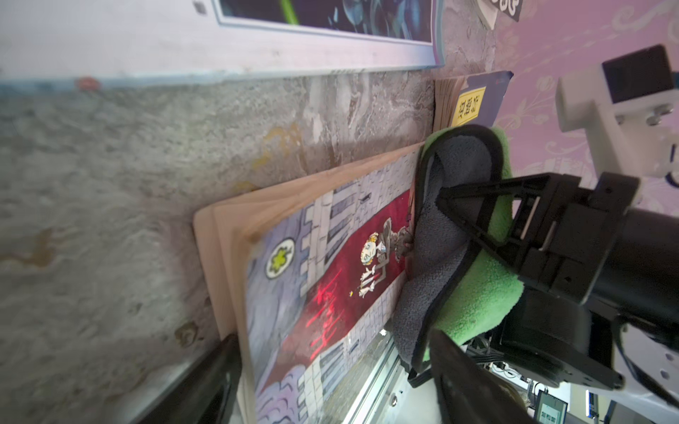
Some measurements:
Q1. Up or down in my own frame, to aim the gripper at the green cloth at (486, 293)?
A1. down

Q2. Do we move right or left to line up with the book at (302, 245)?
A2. left

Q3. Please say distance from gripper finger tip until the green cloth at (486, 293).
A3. 0.141 metres

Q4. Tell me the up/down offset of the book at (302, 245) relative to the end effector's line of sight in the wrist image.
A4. 0.030 metres up

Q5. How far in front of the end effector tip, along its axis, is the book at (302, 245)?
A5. 0.020 metres

